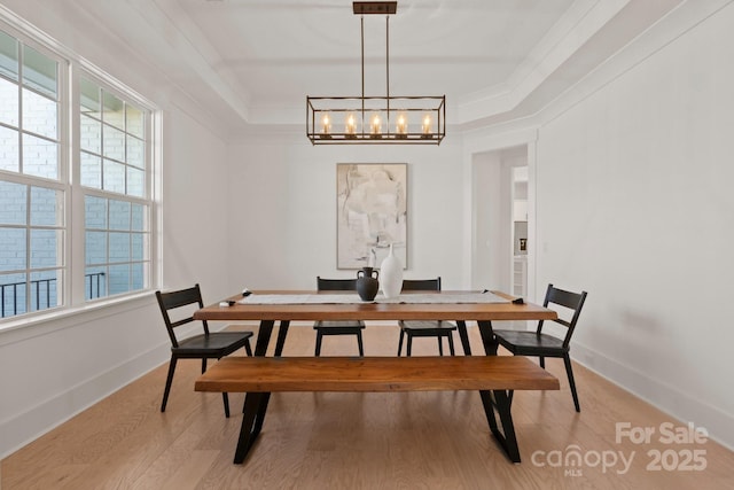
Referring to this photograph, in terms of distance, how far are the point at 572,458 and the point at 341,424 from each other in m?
1.33

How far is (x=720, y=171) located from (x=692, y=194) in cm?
23

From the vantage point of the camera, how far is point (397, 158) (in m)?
5.36

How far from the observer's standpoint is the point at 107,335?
292cm

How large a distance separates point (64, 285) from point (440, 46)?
11.9 feet

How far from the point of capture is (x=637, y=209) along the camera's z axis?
3.02 meters

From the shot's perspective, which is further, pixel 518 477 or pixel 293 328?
pixel 293 328

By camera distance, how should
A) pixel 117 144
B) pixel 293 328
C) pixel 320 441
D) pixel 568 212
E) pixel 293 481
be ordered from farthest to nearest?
pixel 293 328, pixel 568 212, pixel 117 144, pixel 320 441, pixel 293 481

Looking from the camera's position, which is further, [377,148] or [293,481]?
[377,148]

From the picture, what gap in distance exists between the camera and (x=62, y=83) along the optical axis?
102 inches

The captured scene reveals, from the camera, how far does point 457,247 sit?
5.40 m

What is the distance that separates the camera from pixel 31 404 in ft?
7.44

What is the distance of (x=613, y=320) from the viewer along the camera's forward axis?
330 centimetres

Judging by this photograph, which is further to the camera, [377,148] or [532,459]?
[377,148]

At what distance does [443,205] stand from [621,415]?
333 centimetres

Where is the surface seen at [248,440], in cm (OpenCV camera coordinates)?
(-63, 104, 206)

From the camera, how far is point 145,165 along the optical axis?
3.56 m

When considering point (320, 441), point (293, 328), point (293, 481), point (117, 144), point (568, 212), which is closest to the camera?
point (293, 481)

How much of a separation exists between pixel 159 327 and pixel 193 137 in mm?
2102

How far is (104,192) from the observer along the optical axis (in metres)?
3.00

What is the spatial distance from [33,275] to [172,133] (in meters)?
1.91

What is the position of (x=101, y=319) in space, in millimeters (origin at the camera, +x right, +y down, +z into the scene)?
(-1967, 552, 2861)

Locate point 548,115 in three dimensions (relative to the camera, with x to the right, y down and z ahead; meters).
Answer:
(2.04, -1.46, 4.34)
